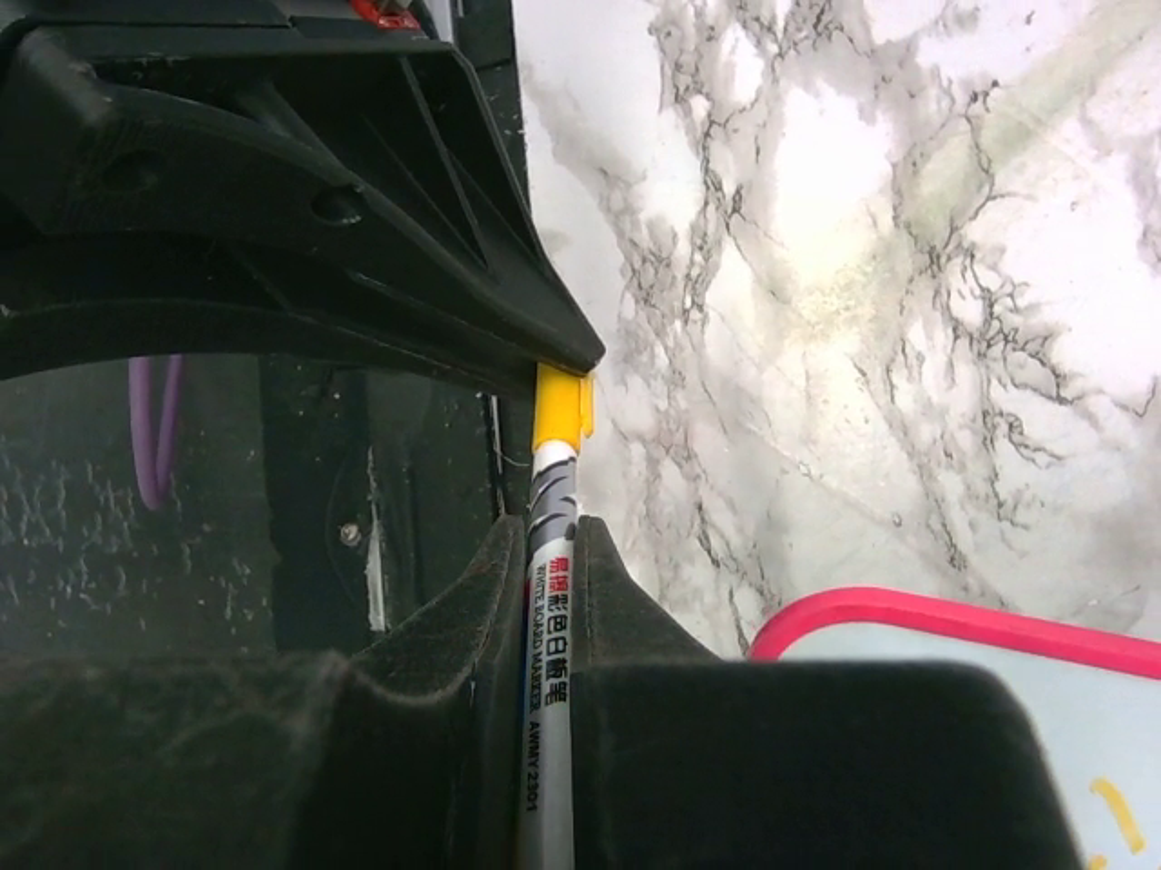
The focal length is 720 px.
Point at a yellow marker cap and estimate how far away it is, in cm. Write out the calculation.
Location: (563, 394)
Edge pixels: (535, 406), (593, 410)
Apparent size = √((593 - 535)² + (410 - 406)²) = 58 px
Actual size ≈ 1.5 cm
Distance from the camera = focal length × actual size / apparent size = 720 × 1.5 / 58 = 18.6 cm
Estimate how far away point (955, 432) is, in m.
0.304
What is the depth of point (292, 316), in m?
0.138
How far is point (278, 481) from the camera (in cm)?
37.3
